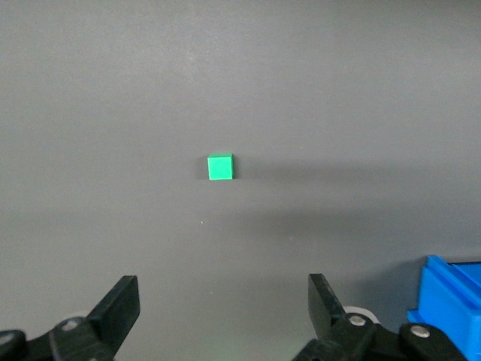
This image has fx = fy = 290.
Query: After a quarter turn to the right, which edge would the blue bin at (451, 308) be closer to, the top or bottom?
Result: bottom
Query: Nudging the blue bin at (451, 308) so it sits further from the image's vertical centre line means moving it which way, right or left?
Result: right
